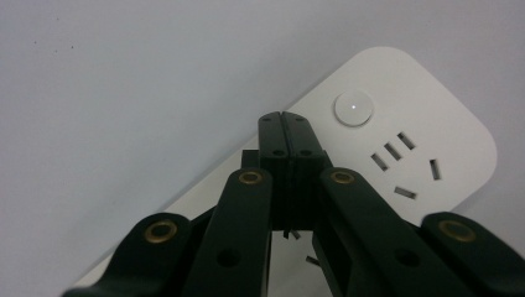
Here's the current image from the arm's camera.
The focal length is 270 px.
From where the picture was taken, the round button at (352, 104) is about 0.11 m away.
